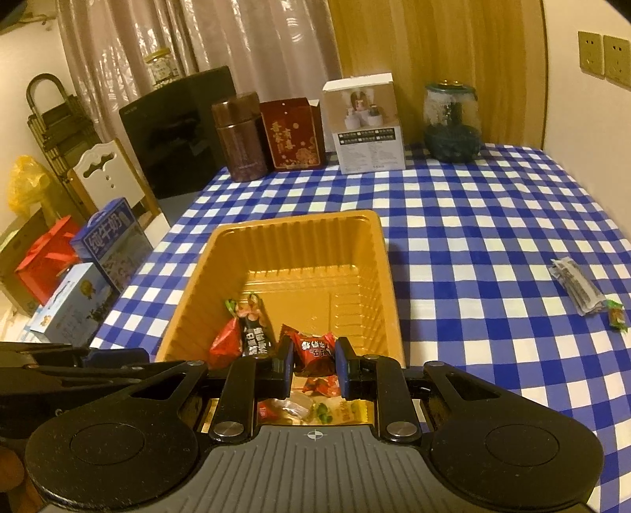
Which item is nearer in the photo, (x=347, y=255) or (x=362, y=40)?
(x=347, y=255)

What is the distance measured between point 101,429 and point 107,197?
1480 mm

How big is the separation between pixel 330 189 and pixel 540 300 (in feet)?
1.318

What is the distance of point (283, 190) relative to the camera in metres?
0.565

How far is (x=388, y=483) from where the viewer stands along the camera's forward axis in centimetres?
4.2

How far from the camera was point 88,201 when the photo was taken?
3.383ft

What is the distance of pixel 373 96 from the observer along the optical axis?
45.1 cm

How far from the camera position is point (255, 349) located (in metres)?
0.285

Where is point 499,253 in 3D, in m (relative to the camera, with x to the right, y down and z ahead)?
(0.243, -0.026, 0.331)

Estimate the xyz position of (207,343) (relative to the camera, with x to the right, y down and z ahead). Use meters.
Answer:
(-0.113, 0.073, 0.294)

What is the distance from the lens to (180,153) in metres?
0.809

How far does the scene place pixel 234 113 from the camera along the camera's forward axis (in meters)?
0.543

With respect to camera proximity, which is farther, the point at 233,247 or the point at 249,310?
the point at 233,247

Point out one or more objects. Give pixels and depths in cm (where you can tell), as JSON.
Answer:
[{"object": "blue checked tablecloth", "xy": [473, 236], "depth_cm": 36.6}, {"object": "small green candy", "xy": [617, 317]}, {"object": "red wrapped candy", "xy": [315, 349], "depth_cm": 13.4}, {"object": "clear wrapper", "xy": [577, 290]}]

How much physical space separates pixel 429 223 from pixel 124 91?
1956 millimetres

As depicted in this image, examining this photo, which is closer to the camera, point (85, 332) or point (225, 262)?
point (225, 262)

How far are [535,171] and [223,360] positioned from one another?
659 mm

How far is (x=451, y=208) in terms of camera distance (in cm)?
42.3
